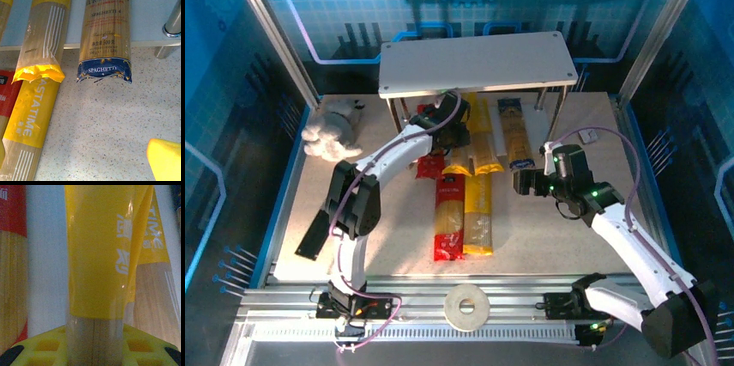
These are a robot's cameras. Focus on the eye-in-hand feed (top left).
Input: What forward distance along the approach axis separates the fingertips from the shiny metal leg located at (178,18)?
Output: Along the gripper's pointing direction, the shiny metal leg located at (178,18) lies ahead of the fingertips by 15.2 centimetres.
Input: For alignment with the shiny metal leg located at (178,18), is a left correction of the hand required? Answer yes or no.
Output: no
